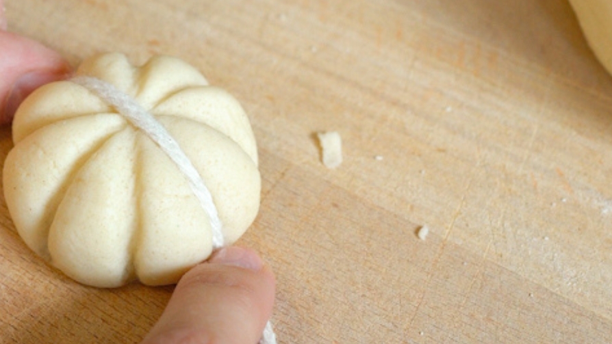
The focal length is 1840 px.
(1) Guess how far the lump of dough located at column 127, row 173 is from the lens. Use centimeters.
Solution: 31 centimeters
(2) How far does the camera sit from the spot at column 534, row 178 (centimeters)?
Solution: 34 centimeters
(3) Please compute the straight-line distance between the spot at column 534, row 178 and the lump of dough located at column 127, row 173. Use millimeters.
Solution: 81 millimeters
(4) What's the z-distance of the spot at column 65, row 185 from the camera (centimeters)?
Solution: 32 centimeters
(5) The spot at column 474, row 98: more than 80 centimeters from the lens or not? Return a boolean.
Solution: False
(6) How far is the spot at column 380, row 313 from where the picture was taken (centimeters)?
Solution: 32 centimeters
